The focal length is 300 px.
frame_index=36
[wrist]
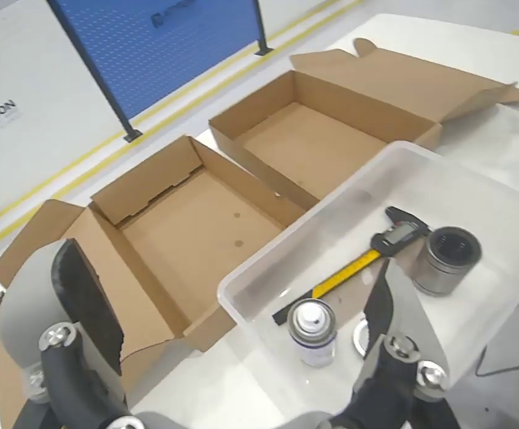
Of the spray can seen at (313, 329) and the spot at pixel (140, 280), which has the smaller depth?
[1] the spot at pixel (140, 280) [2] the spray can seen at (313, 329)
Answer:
[2] the spray can seen at (313, 329)
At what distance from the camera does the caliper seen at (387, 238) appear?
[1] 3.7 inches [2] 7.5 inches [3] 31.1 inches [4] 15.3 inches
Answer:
[4] 15.3 inches
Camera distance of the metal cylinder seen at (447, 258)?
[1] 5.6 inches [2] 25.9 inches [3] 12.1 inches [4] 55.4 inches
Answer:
[3] 12.1 inches
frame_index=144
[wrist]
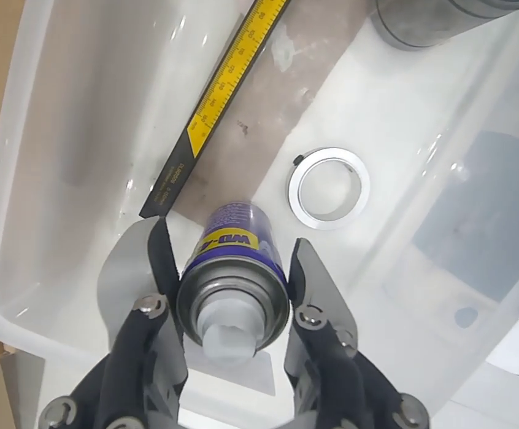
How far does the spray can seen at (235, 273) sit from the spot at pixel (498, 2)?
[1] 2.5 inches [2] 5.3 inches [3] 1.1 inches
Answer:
[2] 5.3 inches
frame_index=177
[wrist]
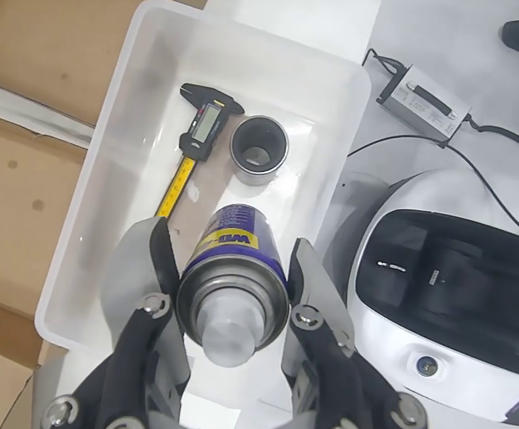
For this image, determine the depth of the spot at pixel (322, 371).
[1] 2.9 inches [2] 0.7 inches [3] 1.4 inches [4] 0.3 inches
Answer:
[1] 2.9 inches
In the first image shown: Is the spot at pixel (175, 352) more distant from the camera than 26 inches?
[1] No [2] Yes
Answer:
[1] No
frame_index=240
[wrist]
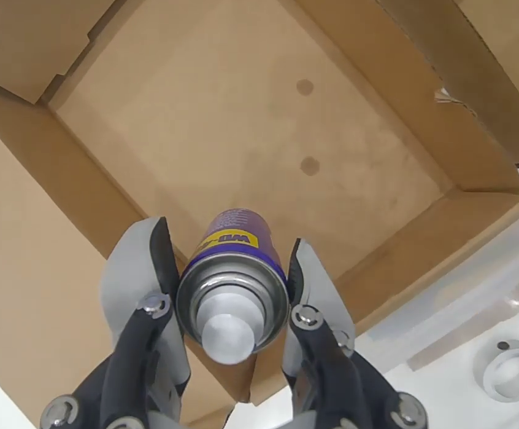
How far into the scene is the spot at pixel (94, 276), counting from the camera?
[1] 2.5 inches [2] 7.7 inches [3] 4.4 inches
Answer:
[2] 7.7 inches
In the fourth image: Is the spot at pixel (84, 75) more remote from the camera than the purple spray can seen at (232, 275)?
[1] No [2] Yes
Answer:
[2] Yes
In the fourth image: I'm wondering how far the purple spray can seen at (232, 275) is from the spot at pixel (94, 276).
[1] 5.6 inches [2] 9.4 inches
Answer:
[1] 5.6 inches
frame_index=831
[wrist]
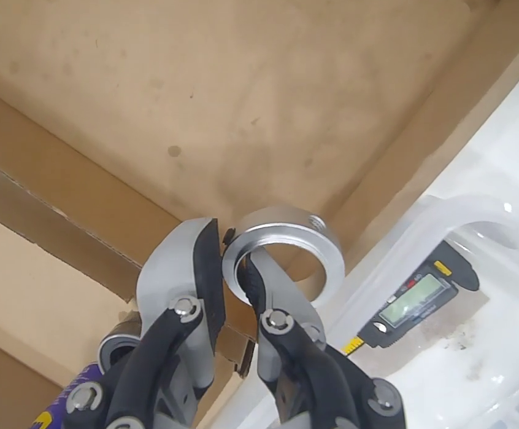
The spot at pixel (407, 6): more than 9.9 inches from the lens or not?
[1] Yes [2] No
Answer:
[2] No
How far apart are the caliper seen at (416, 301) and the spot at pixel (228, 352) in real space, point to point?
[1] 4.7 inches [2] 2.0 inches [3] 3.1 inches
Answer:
[1] 4.7 inches
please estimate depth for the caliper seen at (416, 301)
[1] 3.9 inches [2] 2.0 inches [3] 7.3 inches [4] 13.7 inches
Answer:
[3] 7.3 inches
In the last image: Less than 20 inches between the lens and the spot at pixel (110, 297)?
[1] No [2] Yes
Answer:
[2] Yes
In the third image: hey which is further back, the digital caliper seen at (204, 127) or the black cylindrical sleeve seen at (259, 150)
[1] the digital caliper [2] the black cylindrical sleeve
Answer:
[1] the digital caliper
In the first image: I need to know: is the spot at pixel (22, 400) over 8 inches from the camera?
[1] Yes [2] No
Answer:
[1] Yes
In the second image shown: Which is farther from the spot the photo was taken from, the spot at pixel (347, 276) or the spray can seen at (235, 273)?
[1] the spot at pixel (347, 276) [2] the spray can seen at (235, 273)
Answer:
[1] the spot at pixel (347, 276)
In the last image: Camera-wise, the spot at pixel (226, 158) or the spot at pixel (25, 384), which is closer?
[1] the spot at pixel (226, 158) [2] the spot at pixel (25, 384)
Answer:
[1] the spot at pixel (226, 158)
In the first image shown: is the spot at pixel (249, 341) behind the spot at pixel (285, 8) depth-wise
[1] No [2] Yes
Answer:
[1] No
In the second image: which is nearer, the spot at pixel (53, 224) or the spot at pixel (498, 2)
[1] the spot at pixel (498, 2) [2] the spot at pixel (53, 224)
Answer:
[1] the spot at pixel (498, 2)
